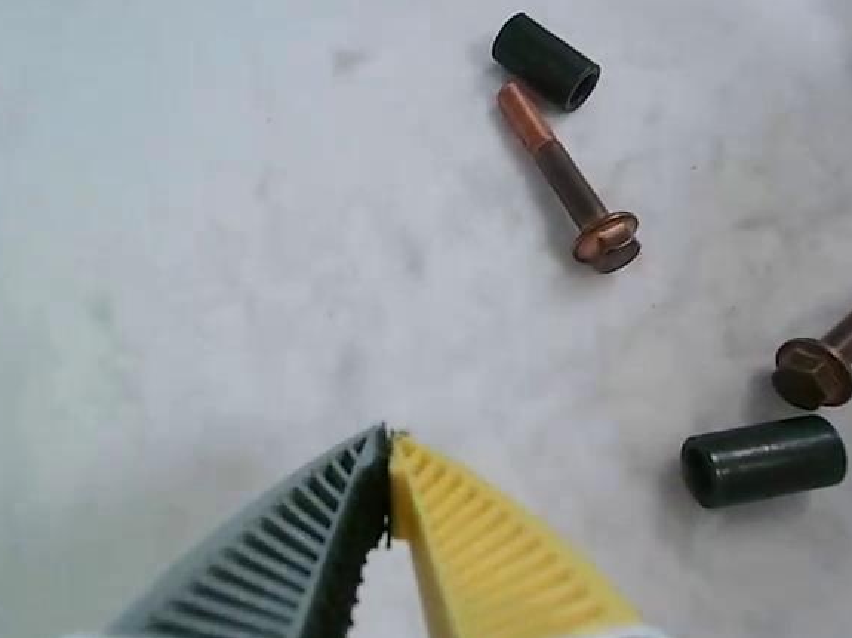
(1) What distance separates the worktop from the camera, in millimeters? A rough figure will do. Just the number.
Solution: 235
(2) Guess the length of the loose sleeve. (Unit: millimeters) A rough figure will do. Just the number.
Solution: 41
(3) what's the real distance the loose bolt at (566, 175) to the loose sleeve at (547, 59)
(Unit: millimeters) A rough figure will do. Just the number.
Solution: 48
